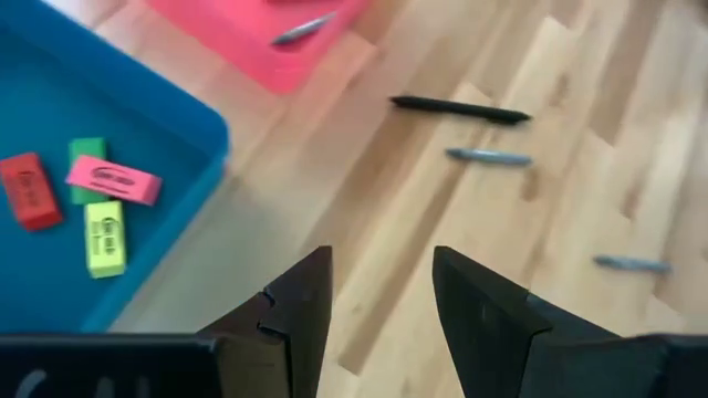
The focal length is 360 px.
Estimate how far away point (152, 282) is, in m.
0.245
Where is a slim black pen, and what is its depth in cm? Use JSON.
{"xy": [505, 116], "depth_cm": 34.5}
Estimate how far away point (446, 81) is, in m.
0.344
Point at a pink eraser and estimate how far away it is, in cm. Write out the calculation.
Position in the image: (124, 182)
Edges: (110, 194), (118, 164)
Size in the image = sqrt((118 - 110)**2 + (194 - 164)**2) = 31 px
Real size ~ 2.1 cm
Distance = focal length * real size / size in the image = 360 * 2.1 / 31 = 24.4 cm
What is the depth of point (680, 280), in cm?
35.9
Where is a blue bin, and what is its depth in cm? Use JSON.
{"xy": [80, 92], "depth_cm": 25.8}
